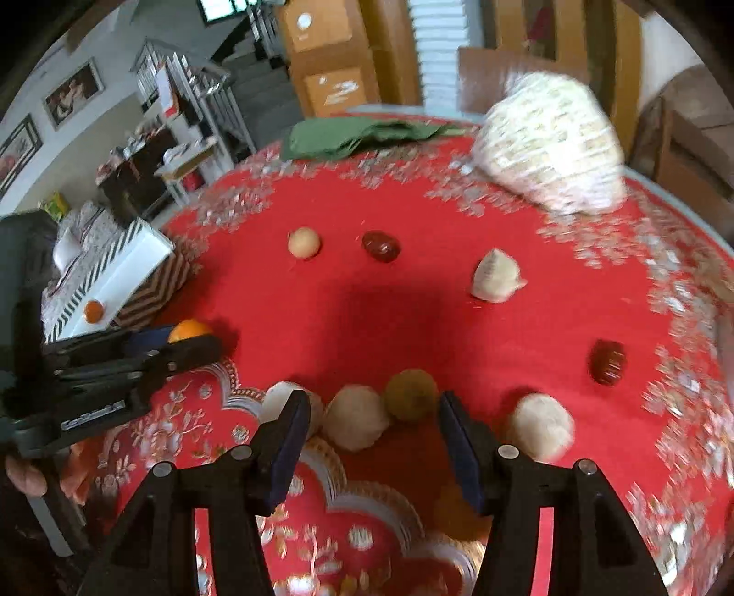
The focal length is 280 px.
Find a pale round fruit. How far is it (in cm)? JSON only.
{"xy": [304, 243], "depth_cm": 19.7}
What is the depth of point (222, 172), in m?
1.98
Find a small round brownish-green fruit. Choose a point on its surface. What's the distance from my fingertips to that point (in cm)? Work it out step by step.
Where the fingertips would meet: at (371, 403), depth ≈ 12.9 cm
Small round brownish-green fruit: at (411, 392), depth ≈ 12.4 cm
Ahead = object depth - fingertip depth = 12.4 - 12.9 = -0.5 cm
Right of the fingertips ≈ 1.8 cm
Down from the fingertips ≈ -0.7 cm
Distance = √(ahead² + right² + down²) = √((-0.5)² + 1.8² + (-0.7)²) = 2.0 cm
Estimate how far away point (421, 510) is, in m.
0.11
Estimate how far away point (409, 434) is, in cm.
13.3
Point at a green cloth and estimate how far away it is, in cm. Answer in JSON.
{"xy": [322, 139], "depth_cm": 32.6}
